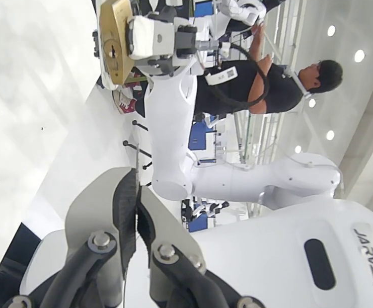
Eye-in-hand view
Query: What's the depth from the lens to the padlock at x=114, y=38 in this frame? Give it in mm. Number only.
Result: 144
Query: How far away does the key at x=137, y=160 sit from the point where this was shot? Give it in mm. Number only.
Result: 2922
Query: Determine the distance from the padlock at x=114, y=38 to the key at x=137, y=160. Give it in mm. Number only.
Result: 2835
